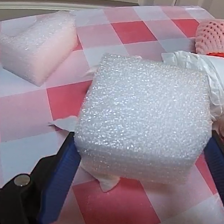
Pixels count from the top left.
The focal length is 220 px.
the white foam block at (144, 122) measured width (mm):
69
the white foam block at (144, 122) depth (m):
0.112
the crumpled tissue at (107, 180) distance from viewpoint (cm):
16.9
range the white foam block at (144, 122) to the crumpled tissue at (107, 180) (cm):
8.9
